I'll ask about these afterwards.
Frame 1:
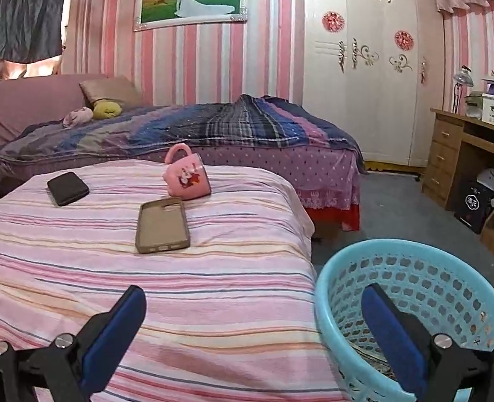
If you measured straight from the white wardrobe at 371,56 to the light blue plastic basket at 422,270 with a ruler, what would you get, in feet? The straight-line distance between the white wardrobe at 371,56 and the light blue plastic basket at 422,270 is 7.9 ft.
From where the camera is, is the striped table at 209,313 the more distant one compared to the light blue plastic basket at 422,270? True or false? False.
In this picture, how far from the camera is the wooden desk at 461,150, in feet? From the viewpoint of this photo, the wooden desk at 461,150 is 4.6 ft away.
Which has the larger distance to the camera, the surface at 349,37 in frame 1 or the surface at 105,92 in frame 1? In terms of distance to the camera, between the surface at 349,37 in frame 1 and the surface at 105,92 in frame 1 the larger belongs to the surface at 105,92 in frame 1.
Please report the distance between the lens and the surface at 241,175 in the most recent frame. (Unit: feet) The distance between the camera and the surface at 241,175 in the most recent frame comes out to 1.8 ft.
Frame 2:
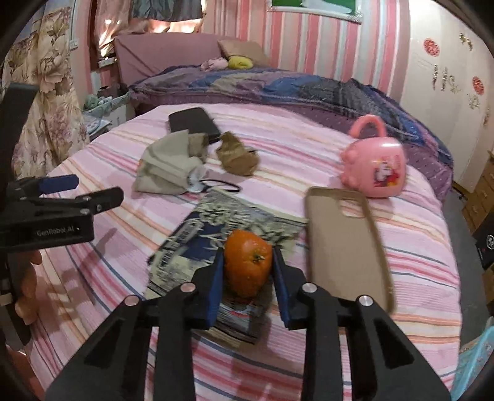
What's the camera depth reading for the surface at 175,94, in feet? The surface at 175,94 lies at roughly 3.0 ft from the camera.
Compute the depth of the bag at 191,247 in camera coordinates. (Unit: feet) The camera is separated from the bag at 191,247 by 0.4 ft.
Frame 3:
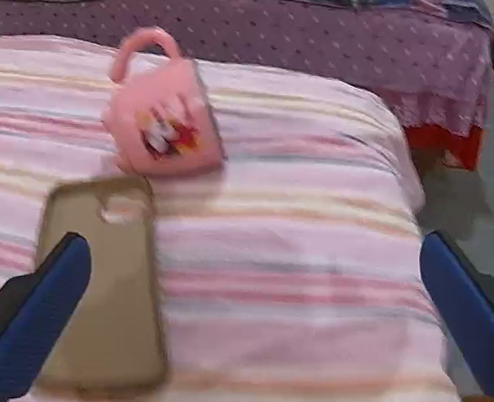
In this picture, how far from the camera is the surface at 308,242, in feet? The scene depth at the surface at 308,242 is 0.8 ft.
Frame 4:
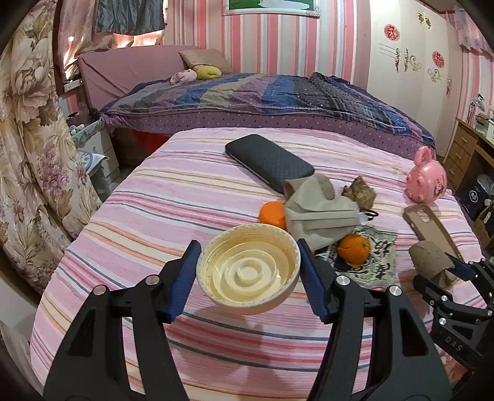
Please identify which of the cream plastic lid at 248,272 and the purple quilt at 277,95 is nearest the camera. Of the cream plastic lid at 248,272 and the purple quilt at 277,95, the camera is closer to the cream plastic lid.
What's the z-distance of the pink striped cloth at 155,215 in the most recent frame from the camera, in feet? The camera sees the pink striped cloth at 155,215 in the most recent frame at a depth of 0.7 ft.
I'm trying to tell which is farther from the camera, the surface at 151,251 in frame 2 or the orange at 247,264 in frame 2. Of the surface at 151,251 in frame 2 and the orange at 247,264 in frame 2, the one farther from the camera is the surface at 151,251 in frame 2.
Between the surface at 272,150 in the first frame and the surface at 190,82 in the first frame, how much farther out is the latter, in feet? The offset in depth of the surface at 190,82 in the first frame relative to the surface at 272,150 in the first frame is 5.7 ft.
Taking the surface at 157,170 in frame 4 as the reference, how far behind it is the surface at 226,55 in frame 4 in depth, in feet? Relative to the camera, the surface at 226,55 in frame 4 is deeper than the surface at 157,170 in frame 4 by 6.2 ft.
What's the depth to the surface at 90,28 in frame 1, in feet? The range from the camera to the surface at 90,28 in frame 1 is 7.1 ft.
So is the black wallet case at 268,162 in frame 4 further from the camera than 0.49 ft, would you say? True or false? True.
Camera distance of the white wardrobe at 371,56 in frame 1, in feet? Along the camera's viewing axis, the white wardrobe at 371,56 in frame 1 is 6.5 ft out.
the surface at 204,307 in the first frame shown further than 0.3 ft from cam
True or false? True.
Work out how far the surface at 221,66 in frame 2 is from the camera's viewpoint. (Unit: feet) In camera coordinates, the surface at 221,66 in frame 2 has a depth of 4.7 ft.
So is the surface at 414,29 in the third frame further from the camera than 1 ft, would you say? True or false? True.
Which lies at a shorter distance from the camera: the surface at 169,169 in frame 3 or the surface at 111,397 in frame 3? Measured from the camera, the closer of the surface at 169,169 in frame 3 and the surface at 111,397 in frame 3 is the surface at 111,397 in frame 3.
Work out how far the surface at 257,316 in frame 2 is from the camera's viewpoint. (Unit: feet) The scene depth at the surface at 257,316 in frame 2 is 0.3 ft.
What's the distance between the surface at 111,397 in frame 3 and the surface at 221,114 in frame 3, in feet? The distance of the surface at 111,397 in frame 3 from the surface at 221,114 in frame 3 is about 0.8 ft.
